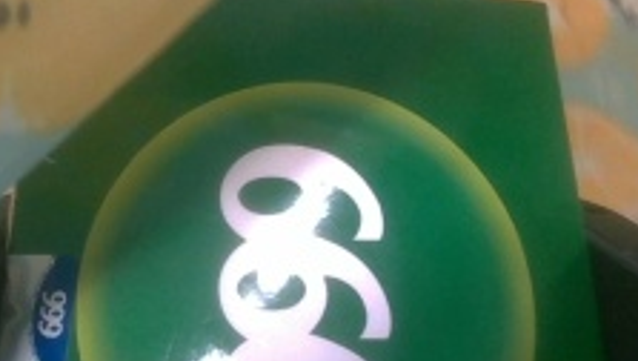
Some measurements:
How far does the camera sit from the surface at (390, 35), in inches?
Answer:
3.2 inches
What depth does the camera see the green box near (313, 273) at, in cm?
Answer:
7.0 centimetres
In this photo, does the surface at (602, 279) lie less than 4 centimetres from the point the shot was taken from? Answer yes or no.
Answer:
No
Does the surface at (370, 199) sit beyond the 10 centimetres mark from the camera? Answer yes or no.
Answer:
No
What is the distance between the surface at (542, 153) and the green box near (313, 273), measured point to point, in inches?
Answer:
1.3 inches
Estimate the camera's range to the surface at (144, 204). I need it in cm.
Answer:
7.1 centimetres
